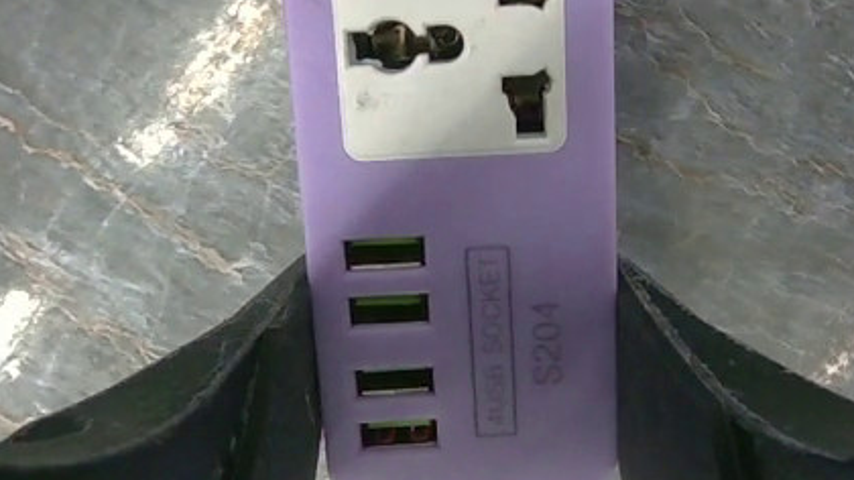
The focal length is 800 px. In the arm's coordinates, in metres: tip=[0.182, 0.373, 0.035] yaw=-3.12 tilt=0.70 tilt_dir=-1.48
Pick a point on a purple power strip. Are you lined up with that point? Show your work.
Purple power strip: pixel (513, 430)
Going straight down, the gripper lands at: (470, 273)
Error right in the picture ≈ 0.009 m
Error up in the picture ≈ -0.019 m
Picture right, in the arm's axes = (cos(yaw), sin(yaw)) = (cos(-3.12), sin(-3.12)) = (-1.000, -0.022)
Picture up, in the arm's axes = (-sin(yaw), cos(yaw)) = (0.022, -1.000)
Move = error right × picture right + error up × picture up = 0.009 × (-1.000, -0.022) + (-0.019) × (0.022, -1.000) = (-0.009, 0.019) m
New position = tip + move = (0.182, 0.373) + (-0.009, 0.019) = (0.173, 0.392) m
Length of the move = √((-0.009)² + 0.019²) = 0.021 m
Lined up (within 0.02 m)? 0.021 ≥ 0.02, so no
